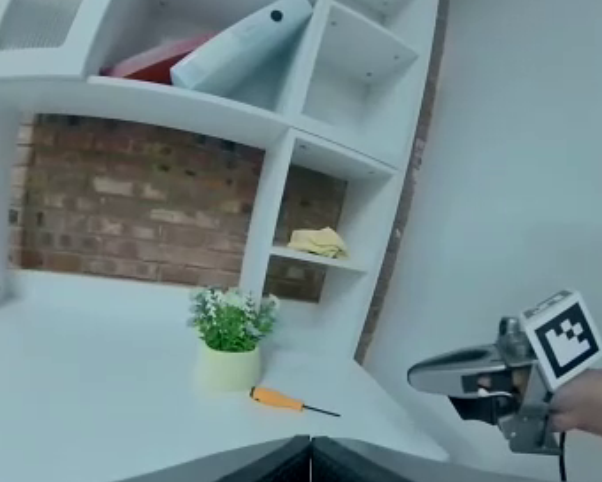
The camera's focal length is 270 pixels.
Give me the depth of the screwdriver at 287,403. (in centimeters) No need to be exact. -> 41 centimeters
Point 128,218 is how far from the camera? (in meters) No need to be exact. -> 0.72 meters
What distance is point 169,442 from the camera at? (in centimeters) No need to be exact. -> 28 centimeters
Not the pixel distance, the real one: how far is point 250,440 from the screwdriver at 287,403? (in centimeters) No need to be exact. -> 11 centimeters
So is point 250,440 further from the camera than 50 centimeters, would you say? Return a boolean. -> False
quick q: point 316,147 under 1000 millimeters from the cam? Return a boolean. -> True
